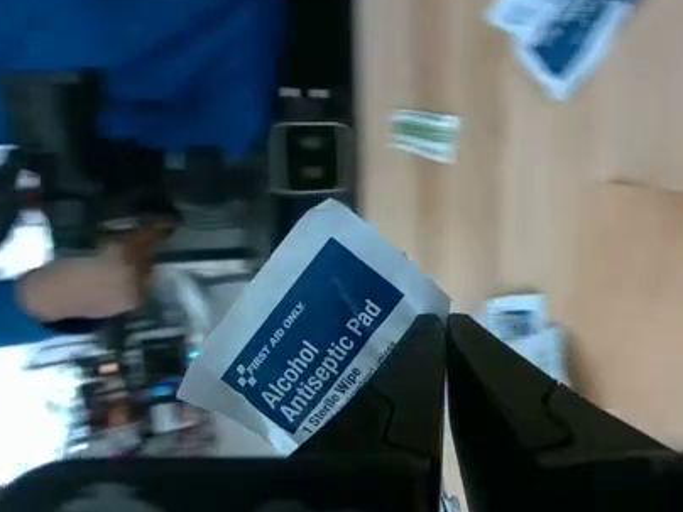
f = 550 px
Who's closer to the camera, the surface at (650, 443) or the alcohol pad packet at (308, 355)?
Out of the surface at (650, 443) and the alcohol pad packet at (308, 355), closest to the camera is the surface at (650, 443).
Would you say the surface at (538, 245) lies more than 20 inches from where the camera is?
no
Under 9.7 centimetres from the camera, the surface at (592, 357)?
no
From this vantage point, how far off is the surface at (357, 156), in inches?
In camera coordinates, the surface at (357, 156) has a depth of 14.3 inches.
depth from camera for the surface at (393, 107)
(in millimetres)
The surface at (393, 107) has a depth from the camera of 326 millimetres.
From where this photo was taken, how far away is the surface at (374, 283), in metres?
From the viewpoint of this photo, the surface at (374, 283) is 0.120 metres away.
